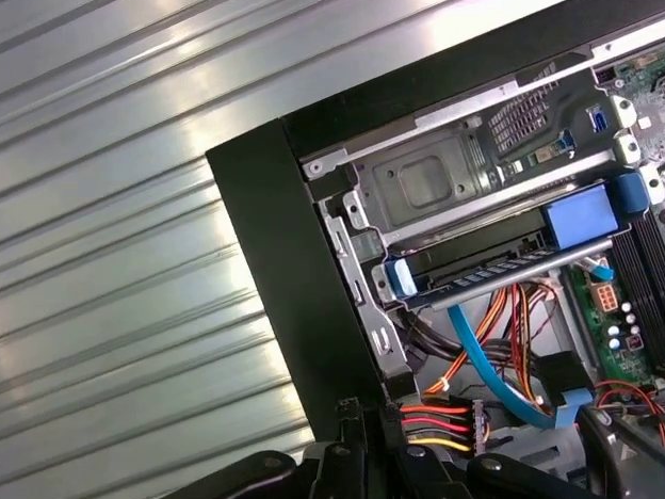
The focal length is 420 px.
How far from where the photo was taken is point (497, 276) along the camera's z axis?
198mm

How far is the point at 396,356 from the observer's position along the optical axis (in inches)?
7.24

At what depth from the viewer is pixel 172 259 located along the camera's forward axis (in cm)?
36.7

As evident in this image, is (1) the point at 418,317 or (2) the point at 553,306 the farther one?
(2) the point at 553,306

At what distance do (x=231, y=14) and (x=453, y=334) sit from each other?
325mm

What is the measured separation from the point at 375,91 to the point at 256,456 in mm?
142

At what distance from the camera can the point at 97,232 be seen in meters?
0.371

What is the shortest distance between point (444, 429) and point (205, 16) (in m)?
0.362

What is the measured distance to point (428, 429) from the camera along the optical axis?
0.179m

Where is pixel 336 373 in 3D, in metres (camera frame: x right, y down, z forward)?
(0.002, 0.054, 0.182)

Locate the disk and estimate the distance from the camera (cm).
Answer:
[493, 272], 19.8 cm

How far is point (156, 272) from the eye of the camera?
1.208ft

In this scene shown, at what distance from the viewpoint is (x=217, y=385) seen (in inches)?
14.45

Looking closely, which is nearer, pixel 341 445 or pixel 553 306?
pixel 341 445

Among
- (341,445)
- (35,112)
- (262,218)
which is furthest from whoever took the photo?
(35,112)

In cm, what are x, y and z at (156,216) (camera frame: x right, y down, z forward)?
(-15.4, -2.8, 36.7)

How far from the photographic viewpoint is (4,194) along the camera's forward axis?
376 millimetres

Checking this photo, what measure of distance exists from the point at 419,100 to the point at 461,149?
184 mm
